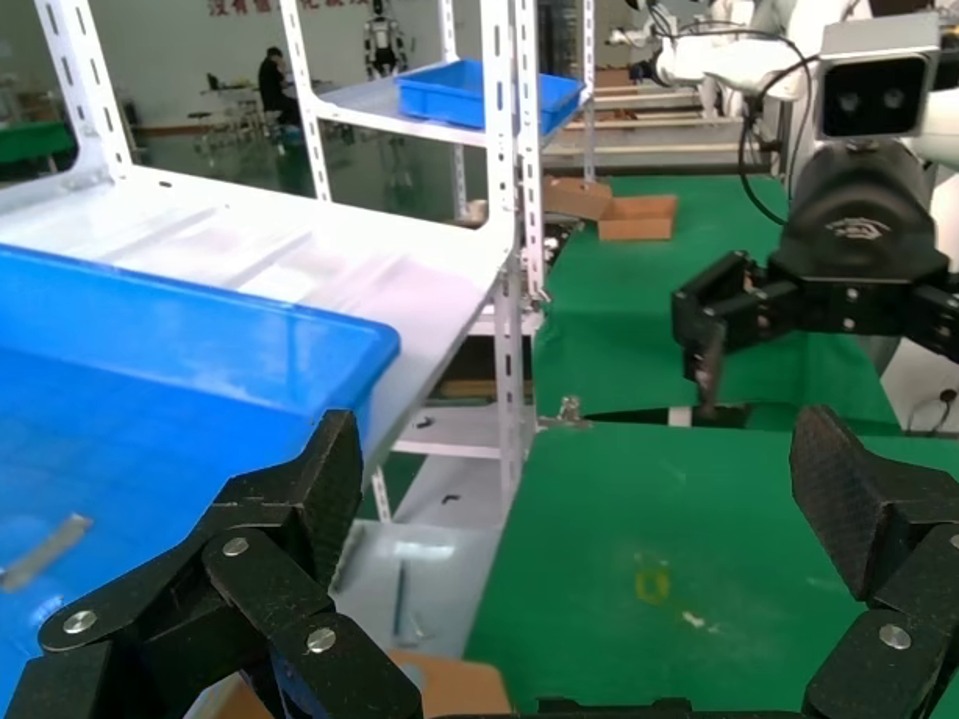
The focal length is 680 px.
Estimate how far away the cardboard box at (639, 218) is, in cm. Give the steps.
True size ≈ 17.6 cm
Opposite edges: (602, 218), (673, 218)
Apparent size = 673 − 602 = 71 px
Depth = focal length × true size ÷ apparent size = 680 × 17.6 ÷ 71 = 168.6 cm
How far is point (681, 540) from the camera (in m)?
0.711
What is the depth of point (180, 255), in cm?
62.6
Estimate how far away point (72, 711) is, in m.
0.076
